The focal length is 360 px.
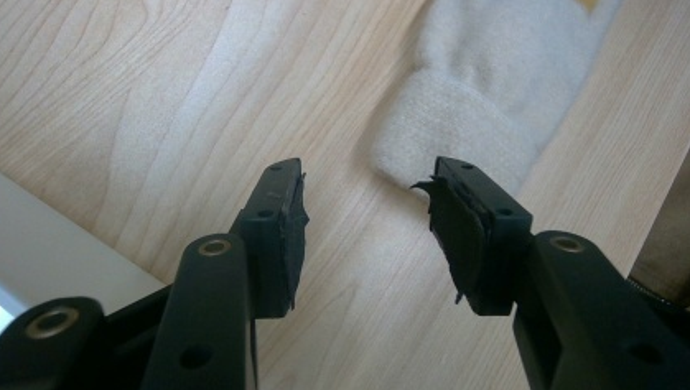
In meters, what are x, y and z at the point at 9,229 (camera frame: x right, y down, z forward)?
(-0.132, 0.014, 0.140)

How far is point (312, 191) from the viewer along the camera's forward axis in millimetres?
169

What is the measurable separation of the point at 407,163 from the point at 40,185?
156 millimetres

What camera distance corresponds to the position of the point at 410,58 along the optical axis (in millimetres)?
186

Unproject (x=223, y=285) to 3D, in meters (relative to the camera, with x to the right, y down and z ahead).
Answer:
(-0.022, 0.016, 0.064)

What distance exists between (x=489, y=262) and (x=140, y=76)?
0.539ft

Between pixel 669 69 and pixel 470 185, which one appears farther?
pixel 669 69

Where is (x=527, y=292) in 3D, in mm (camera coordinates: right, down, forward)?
(39, 20, 75)

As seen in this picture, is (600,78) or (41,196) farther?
(600,78)

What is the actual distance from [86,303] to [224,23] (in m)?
0.149

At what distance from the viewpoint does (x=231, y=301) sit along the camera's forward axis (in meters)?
0.060

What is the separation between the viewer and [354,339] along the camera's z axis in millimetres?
164

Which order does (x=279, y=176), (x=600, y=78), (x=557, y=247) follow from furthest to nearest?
(x=600, y=78) > (x=279, y=176) > (x=557, y=247)

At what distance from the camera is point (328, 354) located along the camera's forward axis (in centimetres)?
16.1

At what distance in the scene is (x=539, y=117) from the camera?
17.3cm

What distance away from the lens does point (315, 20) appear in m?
0.179

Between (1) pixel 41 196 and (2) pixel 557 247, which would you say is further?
(1) pixel 41 196

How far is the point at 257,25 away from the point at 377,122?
0.247 feet

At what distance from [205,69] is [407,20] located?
4.18 inches

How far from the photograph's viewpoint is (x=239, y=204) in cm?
16.2

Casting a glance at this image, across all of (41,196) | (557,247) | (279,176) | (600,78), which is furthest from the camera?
(600,78)

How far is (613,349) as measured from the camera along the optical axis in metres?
0.049

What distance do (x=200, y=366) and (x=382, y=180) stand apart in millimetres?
134
